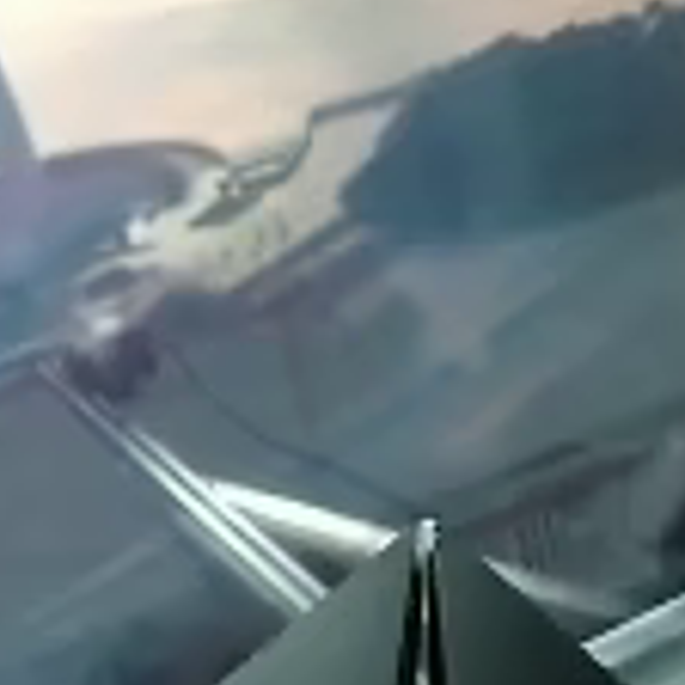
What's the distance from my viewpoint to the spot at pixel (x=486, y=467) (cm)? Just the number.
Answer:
42.2
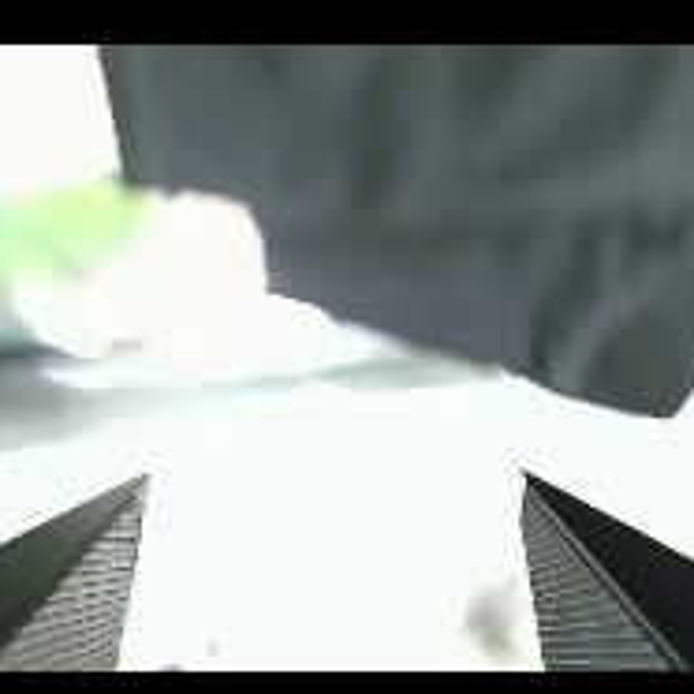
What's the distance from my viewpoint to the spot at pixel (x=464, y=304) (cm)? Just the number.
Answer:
31.2
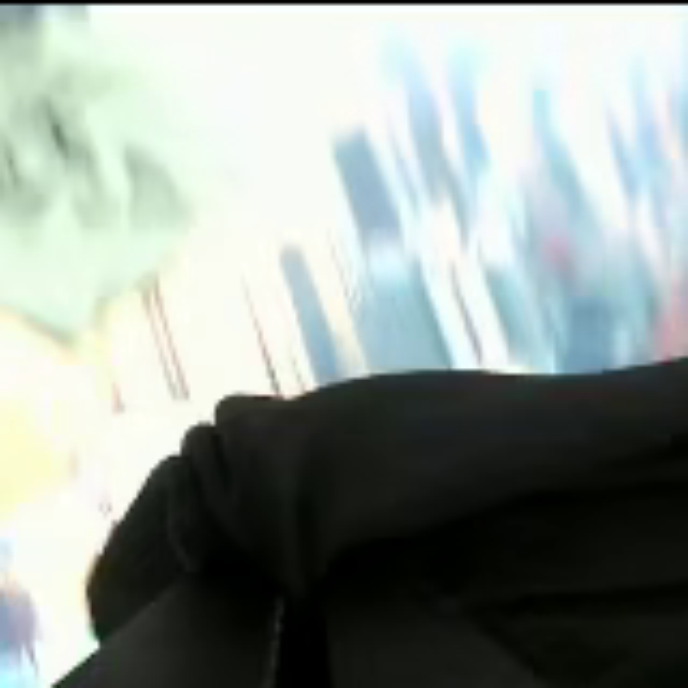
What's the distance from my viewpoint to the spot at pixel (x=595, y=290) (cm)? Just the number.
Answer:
78.2
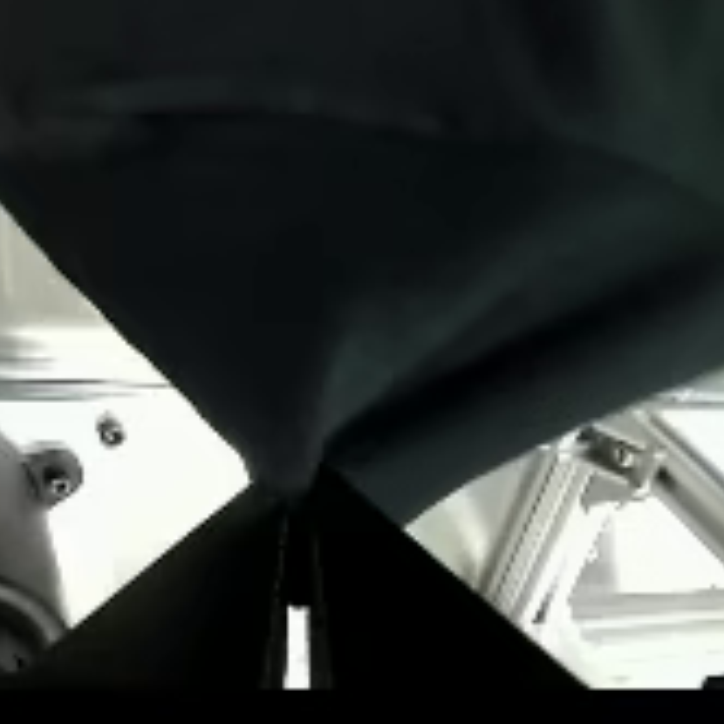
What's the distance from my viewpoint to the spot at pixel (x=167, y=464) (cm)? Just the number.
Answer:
36.1
